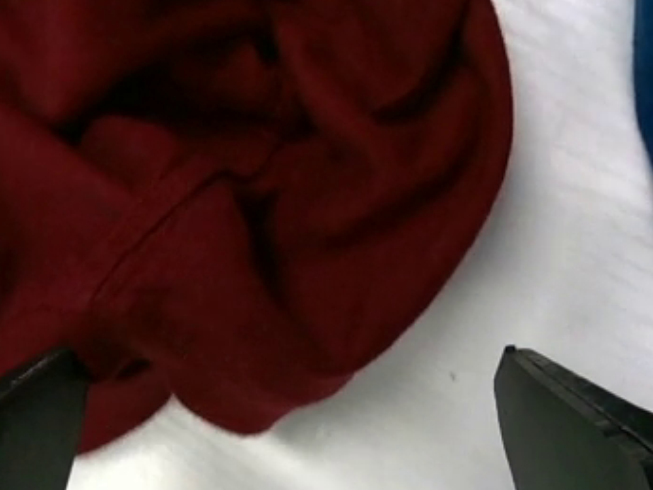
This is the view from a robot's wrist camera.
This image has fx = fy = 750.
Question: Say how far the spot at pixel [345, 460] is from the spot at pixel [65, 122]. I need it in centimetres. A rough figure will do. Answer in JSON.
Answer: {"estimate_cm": 10}

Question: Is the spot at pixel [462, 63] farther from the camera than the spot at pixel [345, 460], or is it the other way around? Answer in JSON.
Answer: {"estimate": "spot at pixel [345, 460]"}

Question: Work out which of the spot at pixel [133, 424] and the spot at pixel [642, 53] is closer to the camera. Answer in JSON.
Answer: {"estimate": "spot at pixel [642, 53]"}

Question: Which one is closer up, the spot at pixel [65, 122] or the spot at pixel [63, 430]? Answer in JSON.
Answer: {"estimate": "spot at pixel [63, 430]"}

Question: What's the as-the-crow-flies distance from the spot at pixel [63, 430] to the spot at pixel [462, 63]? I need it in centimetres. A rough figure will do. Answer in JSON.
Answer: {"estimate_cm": 11}

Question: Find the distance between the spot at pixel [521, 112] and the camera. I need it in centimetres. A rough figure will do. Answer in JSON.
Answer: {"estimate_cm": 16}

